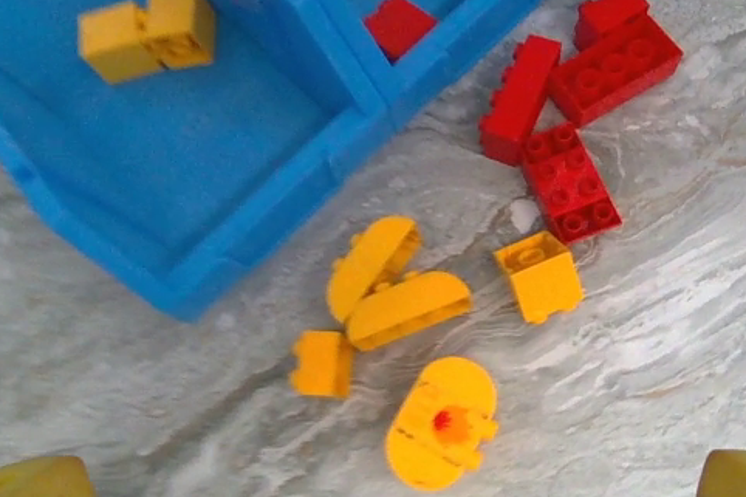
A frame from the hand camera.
If a tool must reach the small block @ (324, 363) from the side not facing the cube @ (540, 276), is that right or left, from the camera's view?
1: right 2: left
2
If the small block @ (324, 363) and the cube @ (540, 276) swapped places, which way would the small block @ (324, 363) have to move across the image, left or right?
1: left 2: right
2
